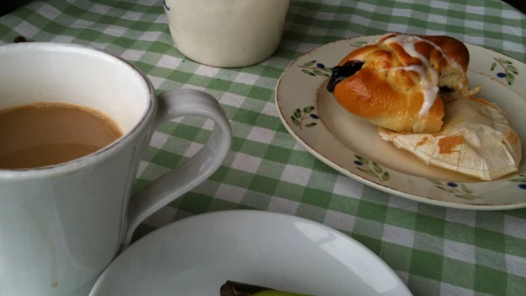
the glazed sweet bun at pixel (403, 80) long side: 78 mm
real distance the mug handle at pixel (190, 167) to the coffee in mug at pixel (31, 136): 70 mm
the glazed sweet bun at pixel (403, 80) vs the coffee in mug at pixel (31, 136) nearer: the coffee in mug
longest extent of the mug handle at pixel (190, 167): 76 mm
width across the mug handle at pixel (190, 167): 33 mm
